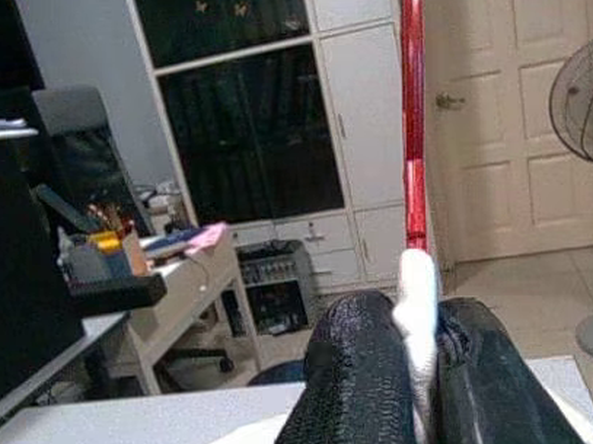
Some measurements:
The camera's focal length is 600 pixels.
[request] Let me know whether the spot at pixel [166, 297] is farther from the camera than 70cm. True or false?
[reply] True.
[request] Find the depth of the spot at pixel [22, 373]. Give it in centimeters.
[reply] Approximately 90.6cm.
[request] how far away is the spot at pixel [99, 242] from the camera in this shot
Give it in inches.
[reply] The spot at pixel [99, 242] sits about 46.9in away.
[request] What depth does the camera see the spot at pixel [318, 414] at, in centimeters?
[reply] Approximately 6.3cm.
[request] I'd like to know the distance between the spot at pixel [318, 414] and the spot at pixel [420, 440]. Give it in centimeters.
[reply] My estimate is 1.3cm.
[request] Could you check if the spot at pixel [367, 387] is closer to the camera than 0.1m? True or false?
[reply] True.
